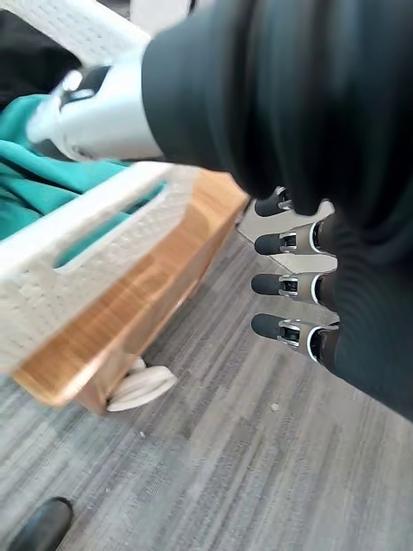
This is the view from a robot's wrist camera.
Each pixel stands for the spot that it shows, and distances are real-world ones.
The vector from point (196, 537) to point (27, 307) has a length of 58.2 cm.
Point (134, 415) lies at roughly 58.0 cm from the camera.
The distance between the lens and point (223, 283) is 82.1 cm.
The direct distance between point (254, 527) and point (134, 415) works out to 31.8 cm.
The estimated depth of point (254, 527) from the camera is 53.0 cm.
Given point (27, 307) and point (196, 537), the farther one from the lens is point (196, 537).
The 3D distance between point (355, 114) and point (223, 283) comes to 78.8 cm.
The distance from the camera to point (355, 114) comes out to 4.0 cm.
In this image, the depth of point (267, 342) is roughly 74.9 cm.
